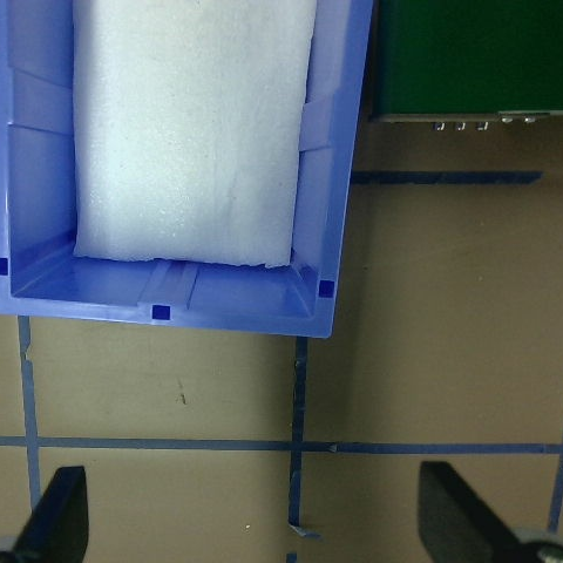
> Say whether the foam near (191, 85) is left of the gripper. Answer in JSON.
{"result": true}
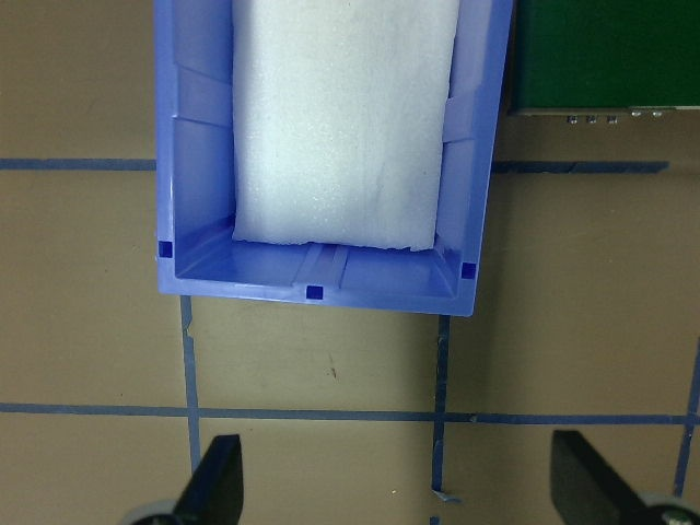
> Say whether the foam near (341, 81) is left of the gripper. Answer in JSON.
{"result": true}
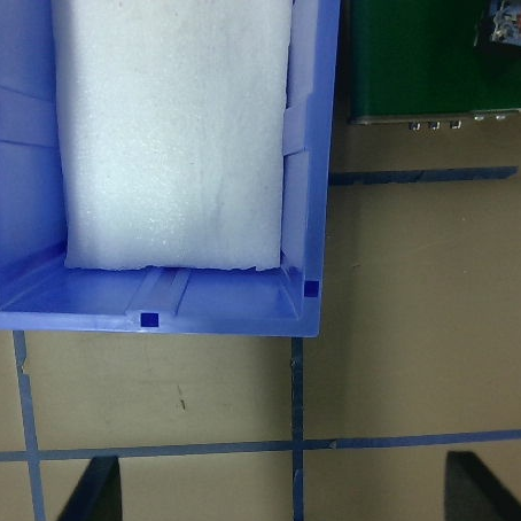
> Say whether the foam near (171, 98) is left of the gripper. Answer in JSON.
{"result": true}
